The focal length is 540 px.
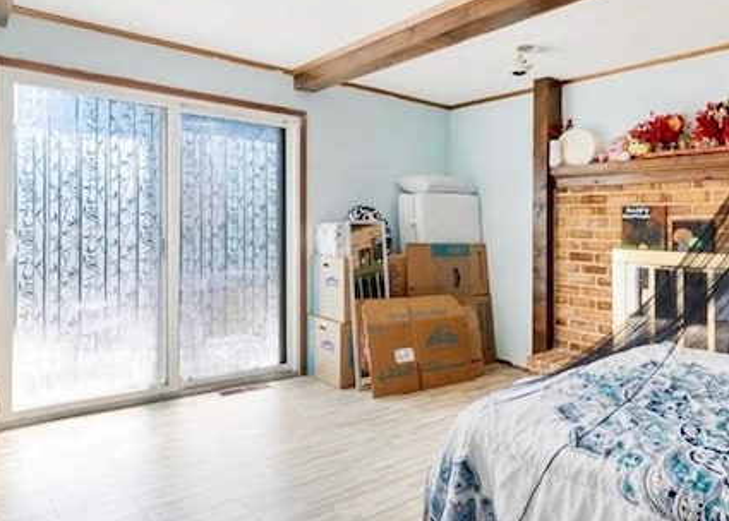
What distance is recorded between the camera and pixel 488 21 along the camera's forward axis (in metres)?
2.79

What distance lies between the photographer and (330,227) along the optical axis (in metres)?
4.43

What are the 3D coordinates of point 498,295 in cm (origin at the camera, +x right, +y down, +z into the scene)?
(126, 32, 495)

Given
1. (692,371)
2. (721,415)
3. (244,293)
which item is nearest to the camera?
(721,415)

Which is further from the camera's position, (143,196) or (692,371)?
(143,196)

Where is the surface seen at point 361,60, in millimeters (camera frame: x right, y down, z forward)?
(-8, -1350, 3664)

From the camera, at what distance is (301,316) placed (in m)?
4.59

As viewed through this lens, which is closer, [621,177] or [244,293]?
[621,177]

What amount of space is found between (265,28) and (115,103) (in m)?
1.20

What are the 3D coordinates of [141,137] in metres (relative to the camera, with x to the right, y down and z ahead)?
(-1.52, -0.86, 3.98)

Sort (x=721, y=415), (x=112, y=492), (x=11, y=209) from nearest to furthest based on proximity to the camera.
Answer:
1. (x=721, y=415)
2. (x=112, y=492)
3. (x=11, y=209)

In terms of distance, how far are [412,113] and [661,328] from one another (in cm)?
352

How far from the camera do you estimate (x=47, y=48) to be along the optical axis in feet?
11.6

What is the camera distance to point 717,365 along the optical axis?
7.79 feet

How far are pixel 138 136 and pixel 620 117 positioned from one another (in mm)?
3501

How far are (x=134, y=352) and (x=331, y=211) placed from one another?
5.95 feet

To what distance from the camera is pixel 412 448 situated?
3.08 m

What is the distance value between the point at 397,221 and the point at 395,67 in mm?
1430

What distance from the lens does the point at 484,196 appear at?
5052 mm

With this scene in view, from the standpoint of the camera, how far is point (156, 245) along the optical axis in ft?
13.3

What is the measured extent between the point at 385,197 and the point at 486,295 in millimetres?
1307

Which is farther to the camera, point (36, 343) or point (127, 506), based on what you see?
point (36, 343)

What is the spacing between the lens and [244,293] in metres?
4.46
